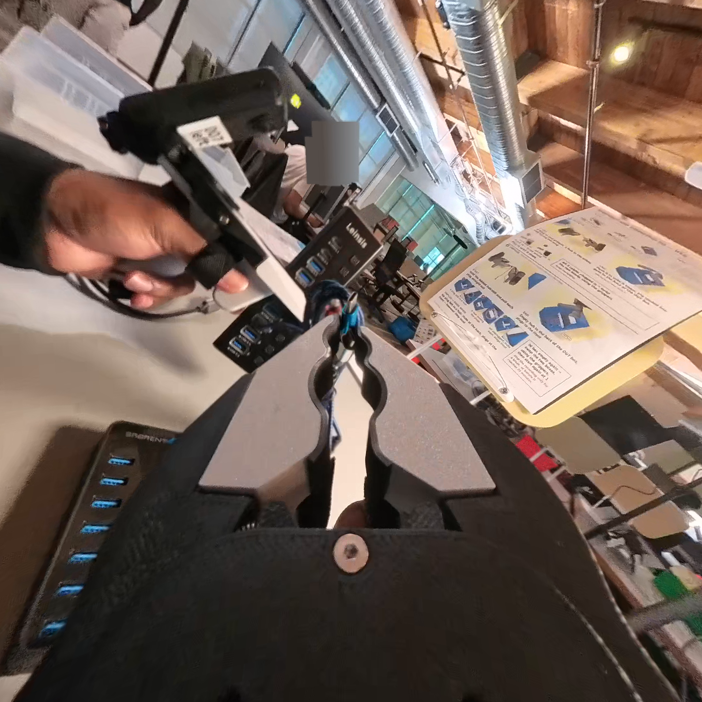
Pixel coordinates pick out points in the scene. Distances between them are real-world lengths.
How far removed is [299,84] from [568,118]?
4.14m

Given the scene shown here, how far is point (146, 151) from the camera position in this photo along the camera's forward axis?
0.21m

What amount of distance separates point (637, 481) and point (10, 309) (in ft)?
7.47

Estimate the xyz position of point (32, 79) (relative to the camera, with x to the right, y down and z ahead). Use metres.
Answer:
(-0.386, -0.330, 0.358)

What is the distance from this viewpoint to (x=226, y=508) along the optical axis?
61 millimetres

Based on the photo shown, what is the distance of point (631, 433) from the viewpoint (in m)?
1.37

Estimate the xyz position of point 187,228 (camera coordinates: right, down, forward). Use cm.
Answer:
(-11.3, -8.5, 20.3)

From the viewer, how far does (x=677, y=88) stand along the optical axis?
2.47m

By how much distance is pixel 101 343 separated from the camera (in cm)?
23.9

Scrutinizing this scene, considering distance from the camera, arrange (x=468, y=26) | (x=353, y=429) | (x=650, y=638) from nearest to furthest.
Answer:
(x=353, y=429), (x=650, y=638), (x=468, y=26)

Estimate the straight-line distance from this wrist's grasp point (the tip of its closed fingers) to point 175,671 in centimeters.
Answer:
13.0

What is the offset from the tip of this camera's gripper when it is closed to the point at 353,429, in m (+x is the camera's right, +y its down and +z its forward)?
(0.005, 0.121, 0.249)

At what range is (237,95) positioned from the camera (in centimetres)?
20.5

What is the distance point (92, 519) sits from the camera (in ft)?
0.47

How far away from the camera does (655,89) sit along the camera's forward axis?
2622mm

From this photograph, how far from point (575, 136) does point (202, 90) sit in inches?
210.18

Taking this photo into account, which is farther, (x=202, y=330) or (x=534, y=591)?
(x=202, y=330)

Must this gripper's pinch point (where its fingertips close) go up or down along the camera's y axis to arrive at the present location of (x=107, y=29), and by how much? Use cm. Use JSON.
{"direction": "up", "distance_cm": 122.9}

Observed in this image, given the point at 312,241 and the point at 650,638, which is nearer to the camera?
the point at 312,241

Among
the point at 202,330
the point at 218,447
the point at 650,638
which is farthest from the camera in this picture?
the point at 650,638

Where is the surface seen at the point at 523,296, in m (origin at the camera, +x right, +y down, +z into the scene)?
(0.305, -0.096, 0.520)

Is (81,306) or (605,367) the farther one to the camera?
(605,367)

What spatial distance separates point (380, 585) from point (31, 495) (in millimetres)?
205

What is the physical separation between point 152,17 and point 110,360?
6.81 meters

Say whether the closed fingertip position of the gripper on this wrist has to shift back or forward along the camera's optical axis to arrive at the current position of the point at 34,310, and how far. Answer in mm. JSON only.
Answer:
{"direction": "forward", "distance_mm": 67}

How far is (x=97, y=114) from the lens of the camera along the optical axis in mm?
400

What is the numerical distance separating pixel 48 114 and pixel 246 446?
58.6 cm
